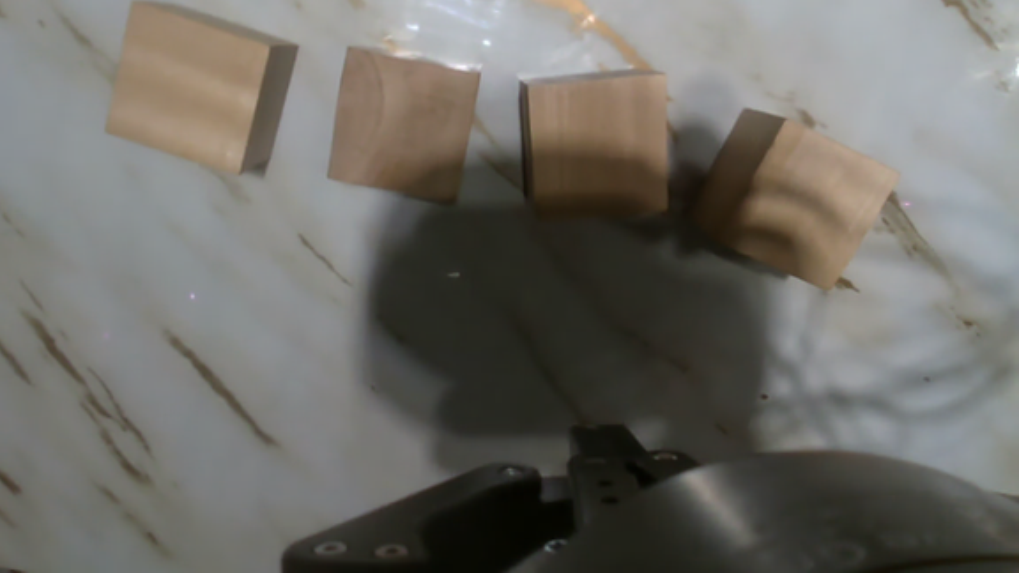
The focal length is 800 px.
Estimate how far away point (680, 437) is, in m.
0.447
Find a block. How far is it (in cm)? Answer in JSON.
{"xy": [202, 76], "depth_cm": 34.3}
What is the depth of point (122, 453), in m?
0.454
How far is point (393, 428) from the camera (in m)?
0.448
